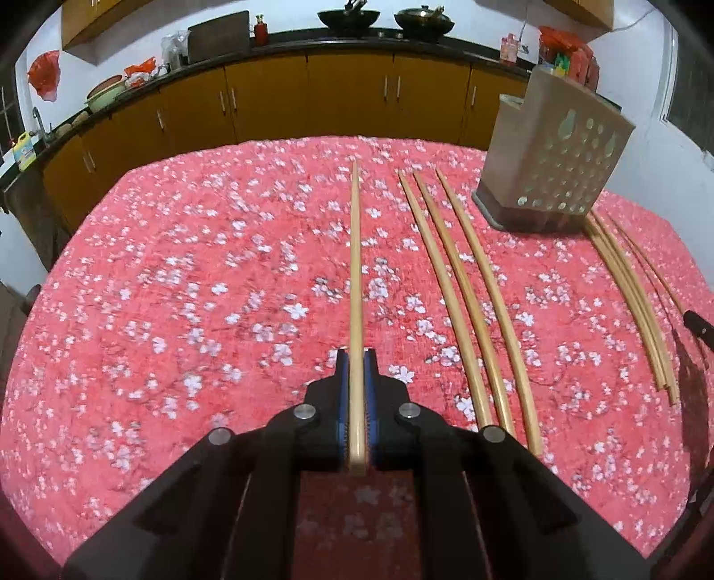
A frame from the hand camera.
nearer the camera? the spot at pixel x=512, y=327 or the spot at pixel x=215, y=248
Use a full sentence. Answer: Comparing the spot at pixel x=512, y=327 with the spot at pixel x=215, y=248, the nearer to the camera is the spot at pixel x=512, y=327.
What's the 3D distance the spot at pixel x=512, y=327 to the spot at pixel x=286, y=319? Use mm. A rough figure will do. Use a full sentence. Answer: The actual distance between the spot at pixel x=512, y=327 and the spot at pixel x=286, y=319 is close to 136 millimeters.
In three-dimensional space, how far apart are the spot at pixel x=177, y=447 and the spot at pixel x=283, y=322? Use mm. A rough figure will do. Use a full sentence. Answer: The spot at pixel x=283, y=322 lies at a distance from the spot at pixel x=177, y=447 of about 95 millimeters.
which of the spot at pixel x=282, y=176 and the spot at pixel x=286, y=319 does the camera see from farther away
Use a full sentence. Answer: Seen from the camera, of the spot at pixel x=282, y=176 and the spot at pixel x=286, y=319 the further one is the spot at pixel x=282, y=176.
distance from camera to the spot at pixel x=254, y=442? Use mm. A rough figure will do. Use a full sentence. Answer: The depth of the spot at pixel x=254, y=442 is 64 millimeters.
